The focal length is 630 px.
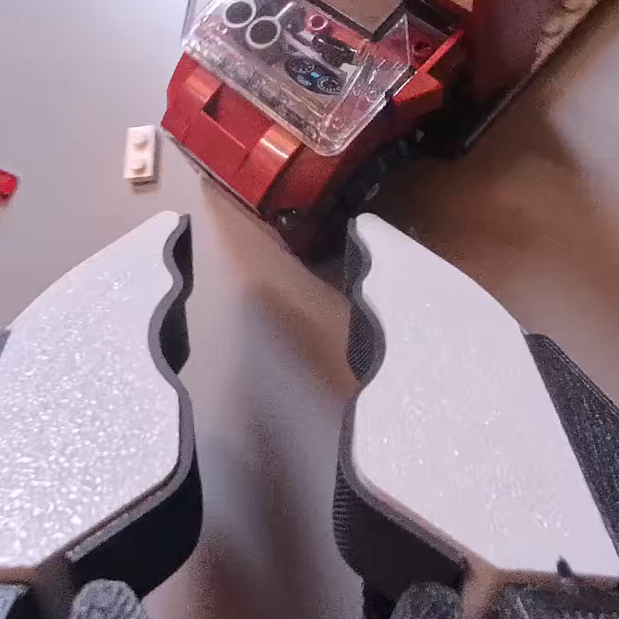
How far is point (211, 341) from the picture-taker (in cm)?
16.3

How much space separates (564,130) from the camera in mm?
156

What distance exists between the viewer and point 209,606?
14.9 cm

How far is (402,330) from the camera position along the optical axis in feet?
0.315

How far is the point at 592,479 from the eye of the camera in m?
0.076

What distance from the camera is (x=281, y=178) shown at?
126 millimetres

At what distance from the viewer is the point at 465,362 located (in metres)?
0.091
